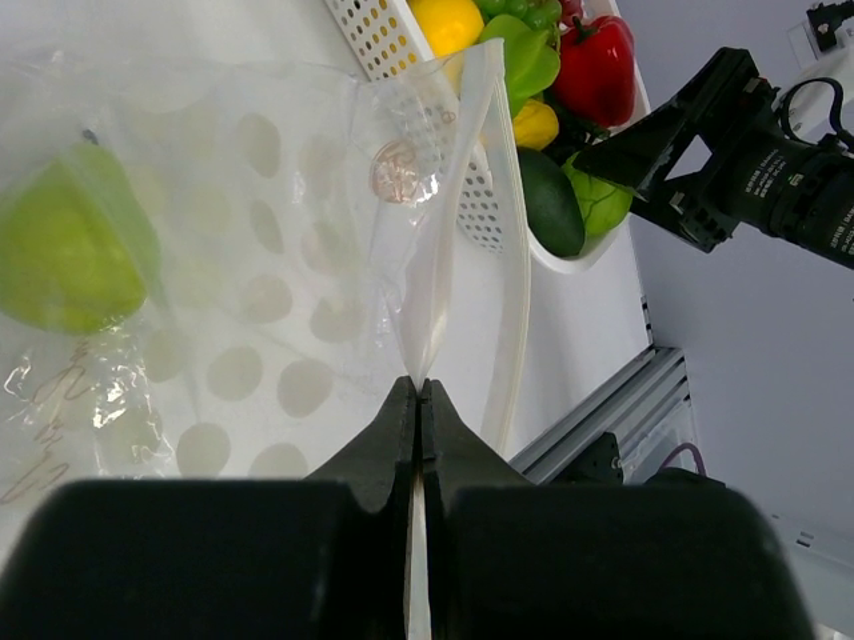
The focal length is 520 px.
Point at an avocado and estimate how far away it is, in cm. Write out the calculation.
Location: (555, 220)
Endpoints: (546, 156), (561, 257)
Apparent span = √((561 - 546)² + (257 - 156)²) = 102 px
Physical span ≈ 7.7 cm
Distance from the camera = focal length × physical span / apparent span = 520 × 7.7 / 102 = 39.3 cm
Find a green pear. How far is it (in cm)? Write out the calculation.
Location: (78, 239)
Endpoints: (80, 143), (80, 334)
Apparent span = 334 - 143 = 191 px
Physical span ≈ 9.9 cm
Distance from the camera = focal length × physical span / apparent span = 520 × 9.9 / 191 = 27.0 cm
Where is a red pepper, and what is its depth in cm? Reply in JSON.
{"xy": [594, 86], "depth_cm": 43.6}
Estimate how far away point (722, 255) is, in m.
0.639
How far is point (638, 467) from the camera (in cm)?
65.9
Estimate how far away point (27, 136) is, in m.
0.256
